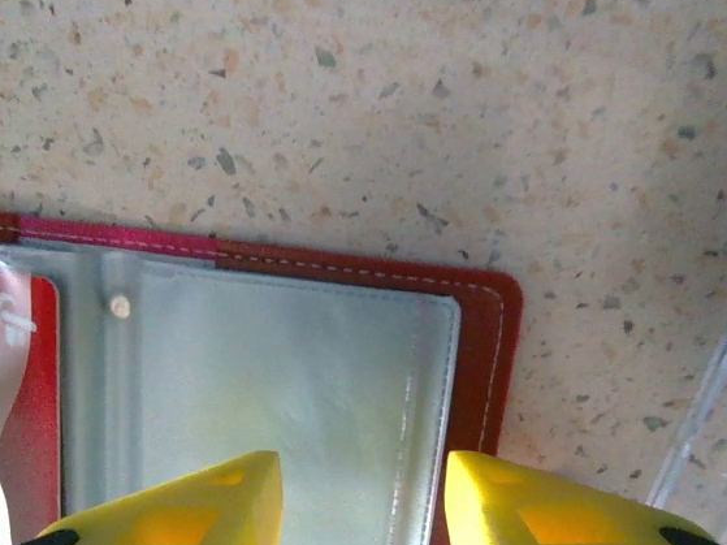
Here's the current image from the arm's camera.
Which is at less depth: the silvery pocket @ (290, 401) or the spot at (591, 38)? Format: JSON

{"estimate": "spot at (591, 38)"}

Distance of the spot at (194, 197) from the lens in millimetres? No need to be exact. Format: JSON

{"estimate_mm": 100}

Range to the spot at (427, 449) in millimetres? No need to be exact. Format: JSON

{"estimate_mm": 106}

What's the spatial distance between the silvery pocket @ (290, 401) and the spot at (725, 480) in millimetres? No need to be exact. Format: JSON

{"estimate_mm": 89}

